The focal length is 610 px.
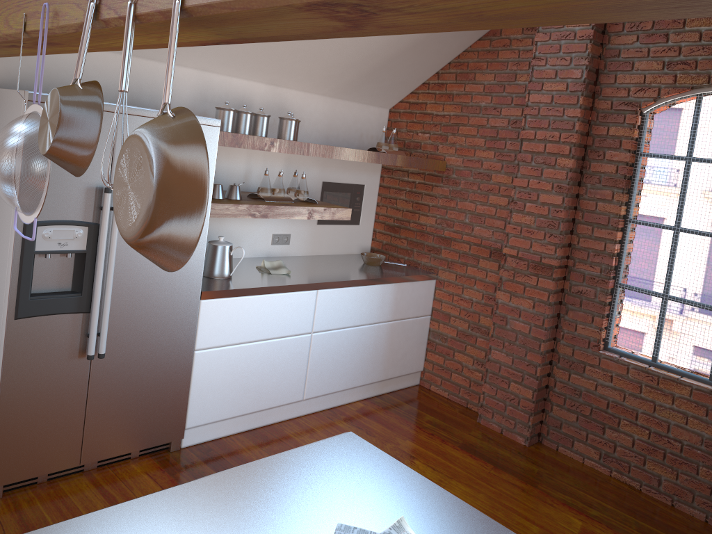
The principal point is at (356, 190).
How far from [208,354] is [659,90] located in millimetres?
2940

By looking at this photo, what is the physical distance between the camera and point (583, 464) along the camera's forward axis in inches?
146

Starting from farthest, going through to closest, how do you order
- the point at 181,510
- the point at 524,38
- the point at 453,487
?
1. the point at 524,38
2. the point at 453,487
3. the point at 181,510

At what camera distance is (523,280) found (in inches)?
154

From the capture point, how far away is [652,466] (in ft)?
11.3

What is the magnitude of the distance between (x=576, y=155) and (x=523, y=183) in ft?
1.24

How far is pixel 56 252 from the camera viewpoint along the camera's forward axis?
2658 millimetres

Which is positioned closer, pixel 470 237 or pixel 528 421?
pixel 528 421

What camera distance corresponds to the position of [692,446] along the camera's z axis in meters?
3.31

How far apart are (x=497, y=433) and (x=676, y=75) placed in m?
2.46

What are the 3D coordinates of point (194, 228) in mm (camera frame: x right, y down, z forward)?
(-234, 56, 886)

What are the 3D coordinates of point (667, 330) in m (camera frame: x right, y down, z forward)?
(3.35, 1.51, 6.58)

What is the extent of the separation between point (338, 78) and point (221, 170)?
1064 mm

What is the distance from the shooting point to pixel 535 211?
3.89 m

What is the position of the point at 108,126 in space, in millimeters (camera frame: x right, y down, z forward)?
(-1111, -284, 2750)

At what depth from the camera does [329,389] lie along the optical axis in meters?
3.97

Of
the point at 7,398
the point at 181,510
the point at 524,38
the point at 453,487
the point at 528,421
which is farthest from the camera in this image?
the point at 524,38

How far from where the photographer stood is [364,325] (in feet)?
13.5

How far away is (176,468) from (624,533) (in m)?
2.26

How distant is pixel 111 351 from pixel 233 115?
1.40 m

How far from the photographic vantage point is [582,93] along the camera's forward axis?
3.71 m

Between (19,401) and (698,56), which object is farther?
(698,56)
